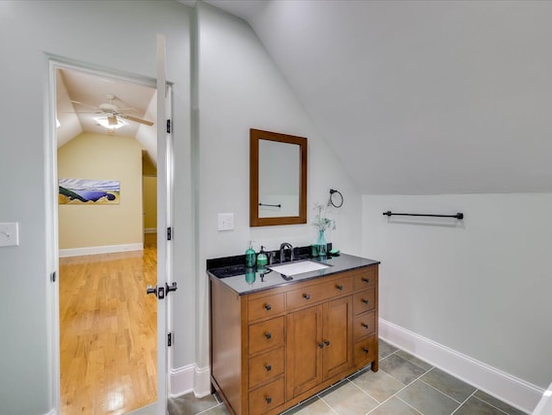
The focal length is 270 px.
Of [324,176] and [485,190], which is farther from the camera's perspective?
[324,176]

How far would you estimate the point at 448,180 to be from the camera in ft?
6.36

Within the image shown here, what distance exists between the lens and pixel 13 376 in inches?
57.0

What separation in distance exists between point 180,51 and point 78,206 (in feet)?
18.3

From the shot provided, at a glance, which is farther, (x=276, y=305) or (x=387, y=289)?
(x=387, y=289)

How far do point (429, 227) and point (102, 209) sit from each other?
6.59 meters

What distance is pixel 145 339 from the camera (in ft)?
8.48

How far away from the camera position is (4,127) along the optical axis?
142 centimetres

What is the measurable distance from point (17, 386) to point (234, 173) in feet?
5.49

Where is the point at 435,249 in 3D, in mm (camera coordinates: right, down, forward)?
(1308, 342, 2138)

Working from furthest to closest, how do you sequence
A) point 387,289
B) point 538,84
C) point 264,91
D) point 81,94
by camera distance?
point 81,94
point 387,289
point 264,91
point 538,84

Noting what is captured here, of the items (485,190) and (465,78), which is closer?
(465,78)

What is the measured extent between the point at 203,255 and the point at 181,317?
1.51 ft

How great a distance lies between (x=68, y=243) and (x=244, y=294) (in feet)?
20.2

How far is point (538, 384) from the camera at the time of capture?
159cm

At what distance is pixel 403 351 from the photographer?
233 cm

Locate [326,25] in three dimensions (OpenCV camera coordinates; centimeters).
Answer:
(32, -114, 166)

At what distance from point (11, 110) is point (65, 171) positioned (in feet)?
17.4

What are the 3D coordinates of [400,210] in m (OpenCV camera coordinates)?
(1.14, 0.03, 2.39)

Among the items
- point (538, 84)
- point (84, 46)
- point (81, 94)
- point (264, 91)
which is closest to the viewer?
point (538, 84)

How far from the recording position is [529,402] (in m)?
1.61

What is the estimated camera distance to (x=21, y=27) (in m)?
1.44

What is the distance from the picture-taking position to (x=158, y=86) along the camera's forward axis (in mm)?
1236
